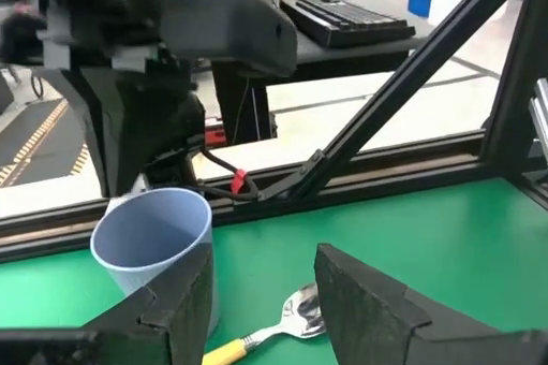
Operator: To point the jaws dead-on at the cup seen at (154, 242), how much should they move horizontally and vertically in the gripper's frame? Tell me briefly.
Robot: It's 71 millimeters left and 69 millimeters down.
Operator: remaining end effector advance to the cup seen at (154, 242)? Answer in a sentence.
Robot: Depth-wise, along the approach, the cup seen at (154, 242) lies in front of the fingers by 143 millimeters.
